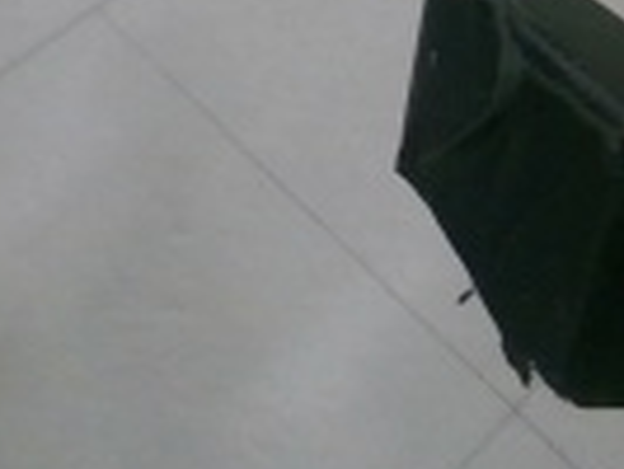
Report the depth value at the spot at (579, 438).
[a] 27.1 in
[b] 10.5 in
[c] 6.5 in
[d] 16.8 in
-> [c] 6.5 in
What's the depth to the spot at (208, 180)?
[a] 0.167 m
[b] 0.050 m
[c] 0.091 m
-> [a] 0.167 m
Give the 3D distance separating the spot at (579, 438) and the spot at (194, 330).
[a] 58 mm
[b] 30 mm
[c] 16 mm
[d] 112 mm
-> [a] 58 mm
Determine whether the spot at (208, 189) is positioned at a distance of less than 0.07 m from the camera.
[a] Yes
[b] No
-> [b] No
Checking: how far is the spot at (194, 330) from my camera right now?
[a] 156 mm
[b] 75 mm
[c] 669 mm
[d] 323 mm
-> [a] 156 mm
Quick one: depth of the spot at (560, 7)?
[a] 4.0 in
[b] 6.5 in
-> [a] 4.0 in
